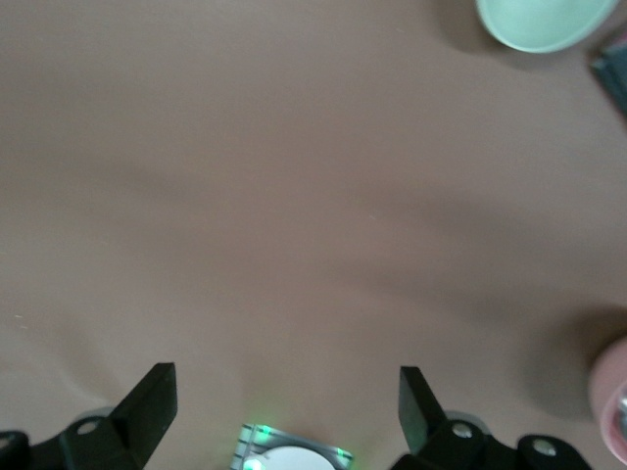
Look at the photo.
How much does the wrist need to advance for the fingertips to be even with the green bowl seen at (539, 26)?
Close to 9.3 in.
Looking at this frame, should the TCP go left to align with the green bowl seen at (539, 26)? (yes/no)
no
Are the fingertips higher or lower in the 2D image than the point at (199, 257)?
The fingertips are lower in the 2D image.
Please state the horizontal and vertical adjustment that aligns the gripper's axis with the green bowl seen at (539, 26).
Move the gripper 9.2 in right and 9.5 in up.
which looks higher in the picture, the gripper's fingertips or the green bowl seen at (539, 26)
In the picture, the green bowl seen at (539, 26) appears higher than the gripper's fingertips.
